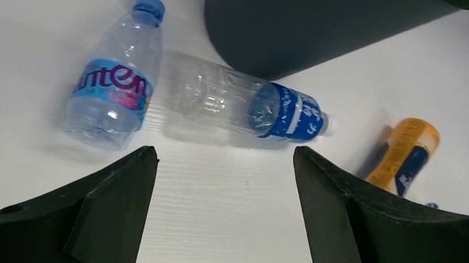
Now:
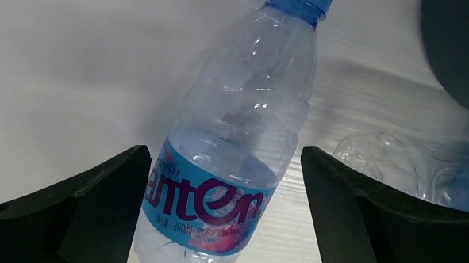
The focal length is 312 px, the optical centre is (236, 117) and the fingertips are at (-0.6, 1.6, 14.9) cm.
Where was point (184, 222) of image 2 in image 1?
[105, 88]
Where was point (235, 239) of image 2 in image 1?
[134, 103]
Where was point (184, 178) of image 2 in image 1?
[103, 67]
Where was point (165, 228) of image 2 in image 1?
[93, 93]
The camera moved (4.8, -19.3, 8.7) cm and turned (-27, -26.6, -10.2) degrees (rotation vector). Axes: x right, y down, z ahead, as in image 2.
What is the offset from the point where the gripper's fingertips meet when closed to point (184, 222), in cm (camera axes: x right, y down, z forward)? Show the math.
In image 1: (105, 88)
Lens distortion: small
Corrected for the turn = (105, 88) rotated by (27, 26.6, 10.2) degrees = (272, -86)
Parallax in y = -86 - 222 = -308 px
Pixels from centre = -86 - 117 = -203 px
Depth = (focal length * move down - pixels from centre * move ahead) / parallax = (312 * (-19.3) - (-203) * 8.7) / (-308) = (-6021.6 - (-1766.1)) / (-308) = -4255.5 / (-308) = 13.8 cm
Right of the camera = (x - centre x) * depth / focal length = (184 - 236) * 13.8 / 312 = -2.3 cm
Down from the camera = (y - centre y) * depth / focal length = (222 - 117) * 13.8 / 312 = 4.6 cm
Offset = (right, down, depth) - fingertips = (-2.3, 4.6, 13.8) - (-0.6, 1.6, 14.9) = (-1.7, 3.0, -1.1) cm
Would closing now pinch that exact spot? maybe
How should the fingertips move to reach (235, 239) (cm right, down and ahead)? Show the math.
In image 1: (134, 103)
Lens distortion: small
Corrected for the turn = (134, 103) rotated by (27, 26.6, 10.2) degrees = (300, -65)
Parallax in y = -65 - 239 = -304 px
Pixels from centre = -65 - 117 = -182 px
Depth = (focal length * move down - pixels from centre * move ahead) / parallax = (312 * (-19.3) - (-182) * 8.7) / (-304) = (-6021.6 - (-1583.4)) / (-304) = -4438.2 / (-304) = 14.6 cm
Right of the camera = (x - centre x) * depth / focal length = (235 - 236) * 14.6 / 312 = 0.0 cm
Down from the camera = (y - centre y) * depth / focal length = (239 - 117) * 14.6 / 312 = 5.7 cm
Offset = (right, down, depth) - fingertips = (0.0, 5.7, 14.6) - (-0.6, 1.6, 14.9) = (0.6, 4.1, -0.3) cm
Would closing now pinch that exact spot? no
